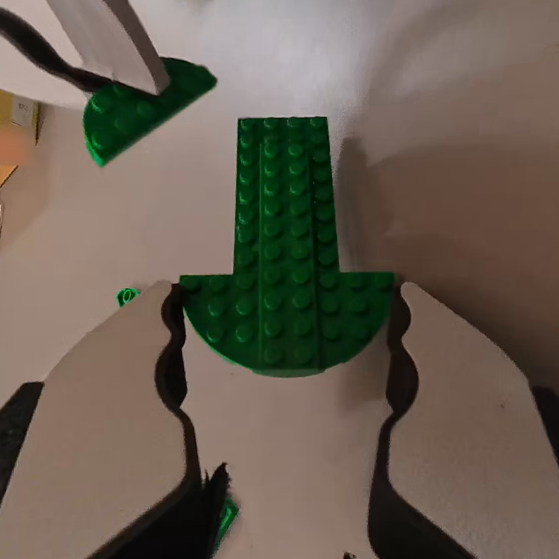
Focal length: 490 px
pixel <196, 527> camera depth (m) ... 0.07
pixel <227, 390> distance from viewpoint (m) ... 0.18
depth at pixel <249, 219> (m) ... 0.16
